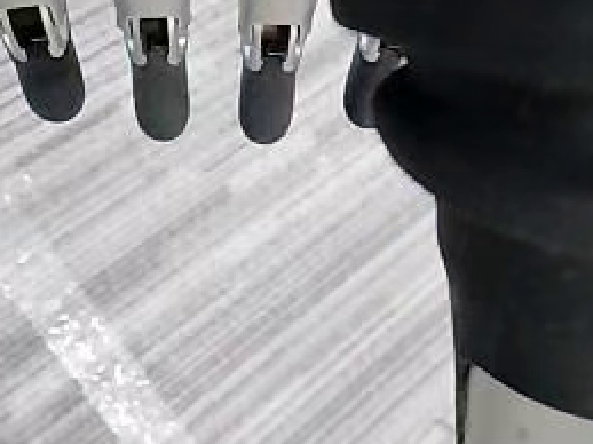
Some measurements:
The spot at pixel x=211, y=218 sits 0.646 meters from the camera.
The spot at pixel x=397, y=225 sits 0.738 meters from the camera.
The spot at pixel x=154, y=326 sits 0.602 meters from the camera.
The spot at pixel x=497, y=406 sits 0.077 meters from the camera.
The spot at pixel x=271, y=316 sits 0.656 meters from the camera.
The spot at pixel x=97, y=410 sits 0.555 meters from the camera.
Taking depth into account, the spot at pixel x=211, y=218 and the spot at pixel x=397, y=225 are 0.205 meters apart.
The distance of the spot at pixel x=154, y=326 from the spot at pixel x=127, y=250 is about 0.072 meters.
